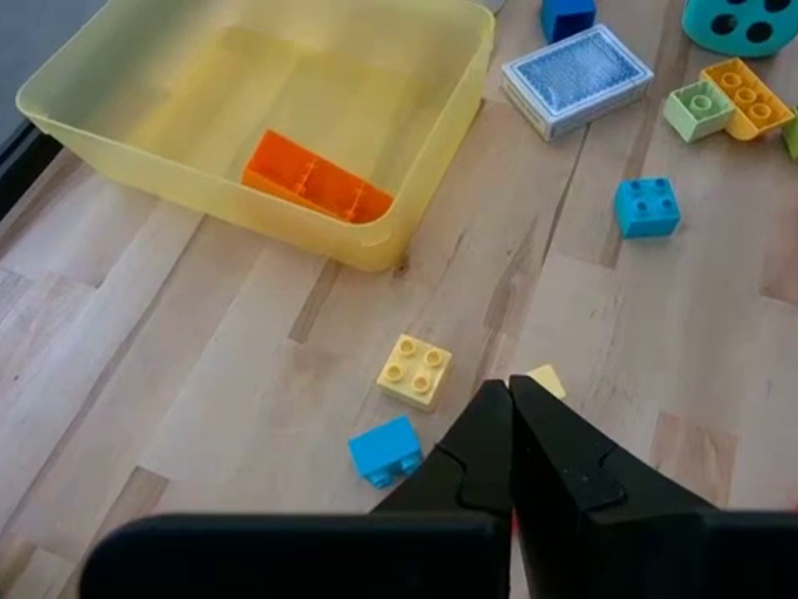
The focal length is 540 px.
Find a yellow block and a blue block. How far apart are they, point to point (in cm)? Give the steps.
Yellow block: at (416, 368), depth ≈ 29.5 cm
Blue block: at (384, 450), depth ≈ 26.4 cm
Gap in the image plane ≈ 3.9 cm
Depth gap = 29.5 - 26.4 = 3.1 cm
Distance = √(gap in the image plane² + depth gap²) = √(3.9² + 3.1²) = 5.0 cm
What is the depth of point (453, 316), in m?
0.329
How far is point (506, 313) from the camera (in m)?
0.329
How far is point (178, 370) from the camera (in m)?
0.318
